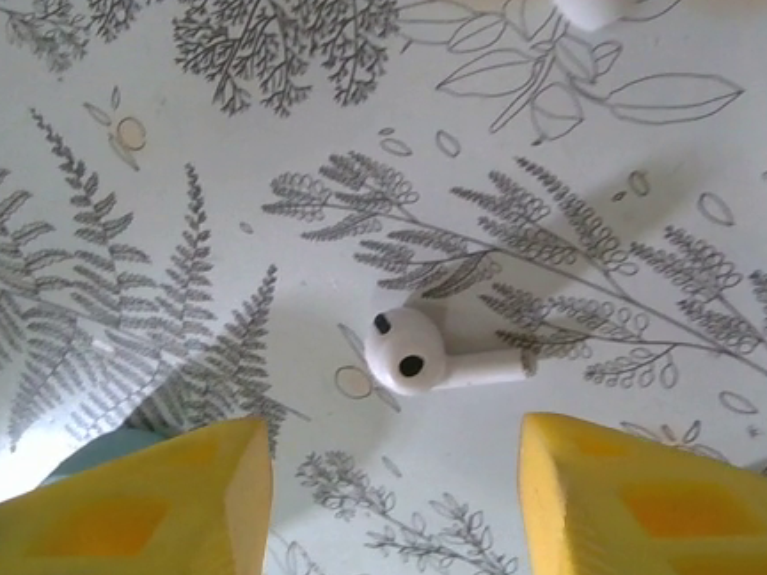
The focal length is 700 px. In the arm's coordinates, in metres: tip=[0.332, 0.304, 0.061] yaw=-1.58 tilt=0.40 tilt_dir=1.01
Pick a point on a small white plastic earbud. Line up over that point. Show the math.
Small white plastic earbud: at (412, 352)
Going straight down, the gripper lands at: (475, 311)
Offset right in the image ≈ -0.011 m
Offset up in the image ≈ -0.007 m
Image right, in the arm's axes = (cos(yaw), sin(yaw)) = (cos(-1.58), sin(-1.58)) = (-0.009, -1.000)
Image up, in the arm's axes = (-sin(yaw), cos(yaw)) = (1.000, -0.009)
Move = offset right · image right + offset up · image up = -0.011 · (-0.009, -1.000) + (-0.007) · (1.000, -0.009) = (-0.007, 0.011) m
New position = tip + move = (0.332, 0.304) + (-0.007, 0.011) = (0.325, 0.315) m
Length of the move = √((-0.007)² + 0.011²) = 0.013 m
Lined up before the move (within 0.02 m)? 0.013 < 0.02, so yes
